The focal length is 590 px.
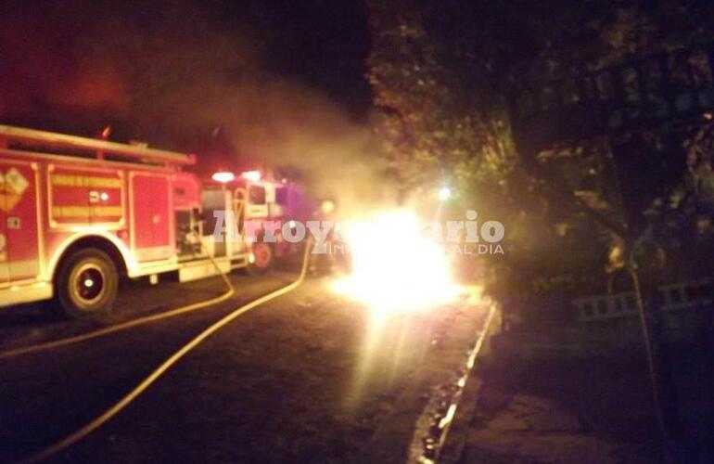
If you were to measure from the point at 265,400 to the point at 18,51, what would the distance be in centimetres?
1065

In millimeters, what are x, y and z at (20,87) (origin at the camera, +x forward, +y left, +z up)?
(11867, 6804, 2919)

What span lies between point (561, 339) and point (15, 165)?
21.1ft

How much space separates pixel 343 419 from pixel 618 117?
294 cm

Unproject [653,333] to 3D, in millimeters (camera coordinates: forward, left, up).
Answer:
(3439, -1738, -596)

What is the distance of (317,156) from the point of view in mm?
19891

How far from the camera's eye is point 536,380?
17.1 feet

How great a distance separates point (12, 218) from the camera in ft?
22.6

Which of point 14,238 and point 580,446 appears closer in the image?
point 580,446

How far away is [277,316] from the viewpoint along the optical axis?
807cm

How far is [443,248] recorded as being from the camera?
10484 millimetres

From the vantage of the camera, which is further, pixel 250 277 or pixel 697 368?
pixel 250 277

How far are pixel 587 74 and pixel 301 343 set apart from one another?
4.31m

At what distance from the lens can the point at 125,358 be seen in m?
6.10

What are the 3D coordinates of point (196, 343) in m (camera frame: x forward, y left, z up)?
(6.39, 1.75, -1.22)

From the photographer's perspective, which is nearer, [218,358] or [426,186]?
[218,358]

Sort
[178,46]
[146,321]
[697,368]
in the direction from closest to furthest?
[697,368], [146,321], [178,46]

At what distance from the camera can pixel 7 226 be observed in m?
6.83

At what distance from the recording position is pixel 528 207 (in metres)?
6.20

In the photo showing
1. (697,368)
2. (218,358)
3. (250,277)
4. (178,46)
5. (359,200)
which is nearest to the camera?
(697,368)

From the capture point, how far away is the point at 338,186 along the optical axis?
20.1 m

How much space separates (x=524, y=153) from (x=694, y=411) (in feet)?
7.35

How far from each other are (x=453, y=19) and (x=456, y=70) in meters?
0.52
